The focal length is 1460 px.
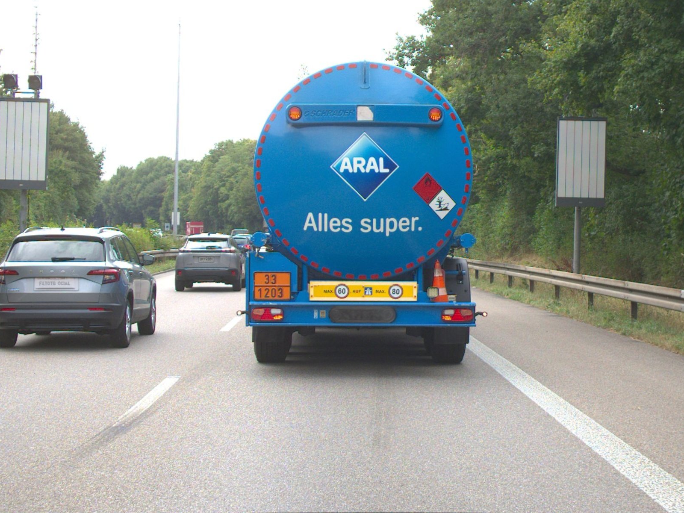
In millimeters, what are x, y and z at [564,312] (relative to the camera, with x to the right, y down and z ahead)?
(4480, 1124, 29395)

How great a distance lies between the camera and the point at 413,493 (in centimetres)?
850

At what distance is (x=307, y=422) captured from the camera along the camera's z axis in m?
11.7

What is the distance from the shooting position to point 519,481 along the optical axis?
8.91 metres

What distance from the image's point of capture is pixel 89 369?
16.5 meters

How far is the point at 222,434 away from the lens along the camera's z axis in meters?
10.8

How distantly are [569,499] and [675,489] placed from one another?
773 mm

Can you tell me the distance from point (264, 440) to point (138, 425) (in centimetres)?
122

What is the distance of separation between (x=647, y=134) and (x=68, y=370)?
29.0m

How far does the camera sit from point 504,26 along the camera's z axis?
42.1 m

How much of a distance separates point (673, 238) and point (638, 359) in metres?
19.9

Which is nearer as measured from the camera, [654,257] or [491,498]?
[491,498]

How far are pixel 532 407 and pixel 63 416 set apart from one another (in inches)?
159

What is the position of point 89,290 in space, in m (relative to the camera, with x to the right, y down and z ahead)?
(-3.08, 0.41, 17.91)

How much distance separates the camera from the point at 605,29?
26.2 metres

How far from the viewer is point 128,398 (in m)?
13.3

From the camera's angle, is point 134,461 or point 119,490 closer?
point 119,490

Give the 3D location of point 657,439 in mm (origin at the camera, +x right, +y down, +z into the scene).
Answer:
(2326, 1341, 10763)

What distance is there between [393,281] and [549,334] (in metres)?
8.04

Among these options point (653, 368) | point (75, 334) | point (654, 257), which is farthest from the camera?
point (654, 257)

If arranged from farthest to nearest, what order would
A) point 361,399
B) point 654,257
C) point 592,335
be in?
point 654,257
point 592,335
point 361,399

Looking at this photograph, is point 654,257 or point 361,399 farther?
point 654,257

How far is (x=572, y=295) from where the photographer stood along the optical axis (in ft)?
106
